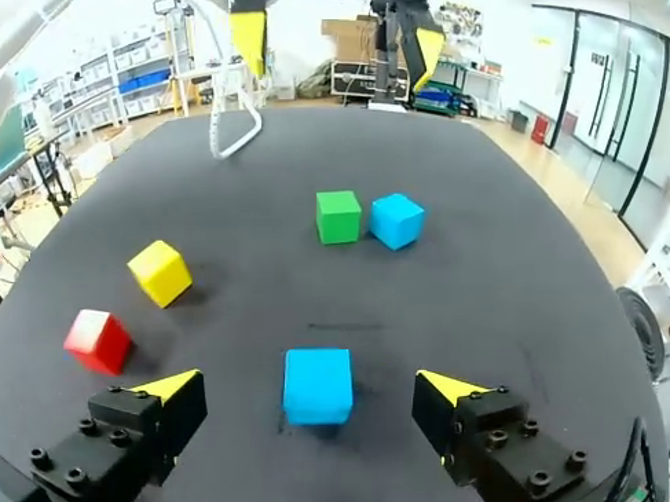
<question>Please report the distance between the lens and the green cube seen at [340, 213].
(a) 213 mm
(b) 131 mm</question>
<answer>a</answer>
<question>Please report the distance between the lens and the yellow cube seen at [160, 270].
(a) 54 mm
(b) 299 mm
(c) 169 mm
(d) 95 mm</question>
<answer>c</answer>
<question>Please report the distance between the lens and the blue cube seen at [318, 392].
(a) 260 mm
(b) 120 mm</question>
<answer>b</answer>
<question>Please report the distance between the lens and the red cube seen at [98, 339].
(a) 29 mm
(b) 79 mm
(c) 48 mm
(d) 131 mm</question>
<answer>d</answer>
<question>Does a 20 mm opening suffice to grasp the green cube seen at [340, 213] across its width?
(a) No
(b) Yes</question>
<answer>a</answer>
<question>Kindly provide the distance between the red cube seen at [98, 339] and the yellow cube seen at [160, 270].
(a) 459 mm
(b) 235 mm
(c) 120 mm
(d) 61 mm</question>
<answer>d</answer>
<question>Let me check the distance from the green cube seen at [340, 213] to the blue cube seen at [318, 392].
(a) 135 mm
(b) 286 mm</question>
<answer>a</answer>
